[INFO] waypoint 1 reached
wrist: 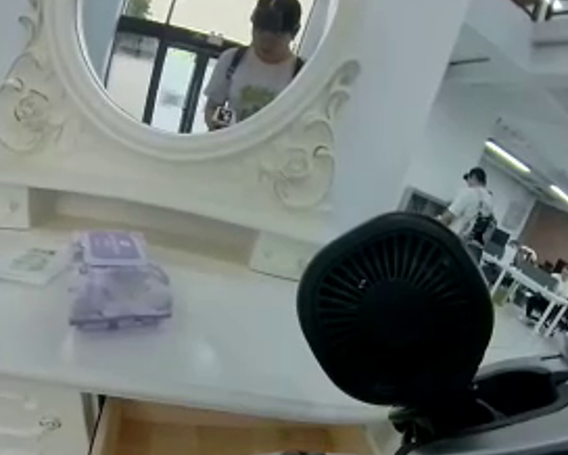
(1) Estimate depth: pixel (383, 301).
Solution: Around 101 millimeters
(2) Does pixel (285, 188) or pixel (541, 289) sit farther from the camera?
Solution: Pixel (541, 289)
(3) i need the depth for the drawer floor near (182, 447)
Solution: Around 311 millimeters
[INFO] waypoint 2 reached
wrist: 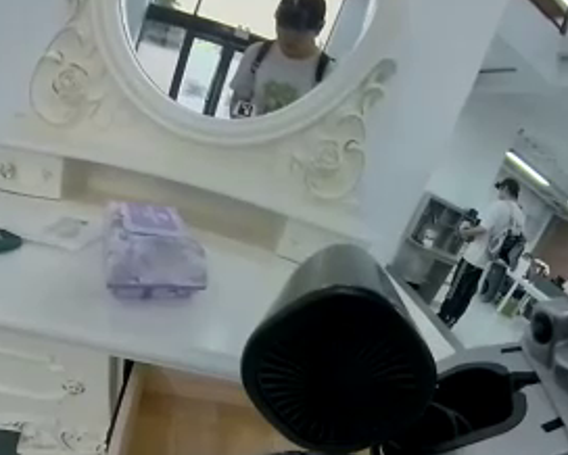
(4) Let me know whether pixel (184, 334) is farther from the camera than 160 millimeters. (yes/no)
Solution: Yes
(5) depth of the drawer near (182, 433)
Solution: Around 306 millimeters
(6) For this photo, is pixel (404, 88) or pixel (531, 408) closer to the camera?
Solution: Pixel (531, 408)
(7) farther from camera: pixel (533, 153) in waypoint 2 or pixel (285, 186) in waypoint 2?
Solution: Pixel (533, 153) in waypoint 2
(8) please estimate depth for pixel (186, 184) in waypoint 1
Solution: Around 585 millimeters
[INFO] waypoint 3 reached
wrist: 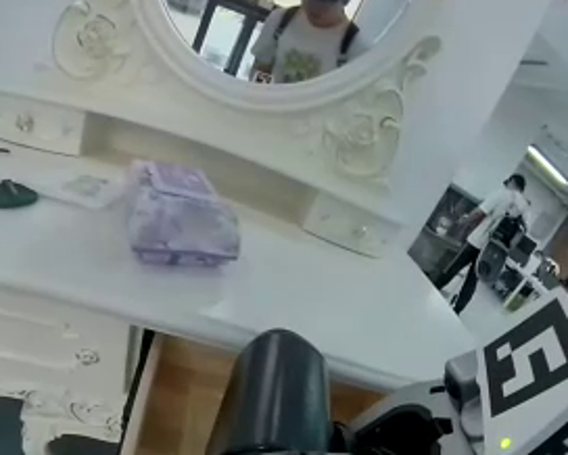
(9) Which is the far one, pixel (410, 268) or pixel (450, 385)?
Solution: Pixel (410, 268)
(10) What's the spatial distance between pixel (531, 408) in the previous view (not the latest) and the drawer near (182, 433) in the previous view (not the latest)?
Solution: Around 349 millimeters
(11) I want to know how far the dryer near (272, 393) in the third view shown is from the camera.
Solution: Around 149 millimeters
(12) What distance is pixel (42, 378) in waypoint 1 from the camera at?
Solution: Around 223 millimeters
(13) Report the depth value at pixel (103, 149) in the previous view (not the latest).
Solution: Around 548 millimeters
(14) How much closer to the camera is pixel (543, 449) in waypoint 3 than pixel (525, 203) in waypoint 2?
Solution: 4002 millimeters
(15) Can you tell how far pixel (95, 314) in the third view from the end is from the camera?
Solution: Around 269 millimeters
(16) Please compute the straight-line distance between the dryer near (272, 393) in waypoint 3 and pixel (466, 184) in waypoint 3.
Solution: Around 4112 millimeters
